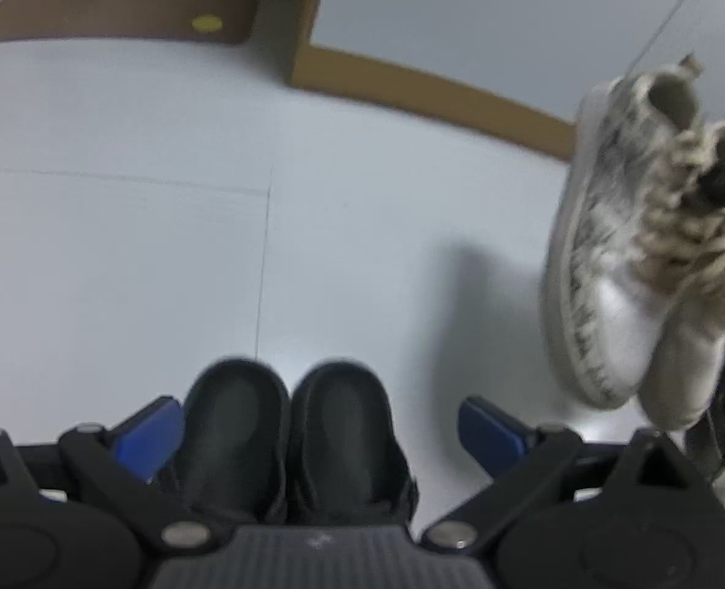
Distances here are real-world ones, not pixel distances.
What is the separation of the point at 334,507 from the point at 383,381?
173 mm

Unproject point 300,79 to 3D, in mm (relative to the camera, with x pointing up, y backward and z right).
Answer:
(327, -632, -89)

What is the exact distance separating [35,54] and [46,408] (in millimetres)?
606

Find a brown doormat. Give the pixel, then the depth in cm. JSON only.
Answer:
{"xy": [122, 3], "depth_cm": 65.5}

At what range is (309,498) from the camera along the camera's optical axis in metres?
0.331

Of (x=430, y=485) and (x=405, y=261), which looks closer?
(x=430, y=485)

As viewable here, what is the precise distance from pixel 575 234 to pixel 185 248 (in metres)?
0.393

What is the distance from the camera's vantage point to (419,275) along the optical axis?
0.560m

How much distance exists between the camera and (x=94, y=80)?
548 millimetres

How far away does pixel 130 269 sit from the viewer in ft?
1.455

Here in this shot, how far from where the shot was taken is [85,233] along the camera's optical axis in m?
0.442

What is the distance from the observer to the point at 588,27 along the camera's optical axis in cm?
52.7

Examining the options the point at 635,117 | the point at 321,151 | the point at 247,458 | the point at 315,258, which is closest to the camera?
the point at 635,117

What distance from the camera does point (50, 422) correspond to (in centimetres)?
34.6

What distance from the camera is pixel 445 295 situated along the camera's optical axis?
0.560 m

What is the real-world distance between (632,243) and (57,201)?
1.940ft

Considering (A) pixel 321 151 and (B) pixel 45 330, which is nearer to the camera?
(B) pixel 45 330

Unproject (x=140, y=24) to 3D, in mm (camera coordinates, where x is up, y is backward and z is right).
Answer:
(489, -635, -386)
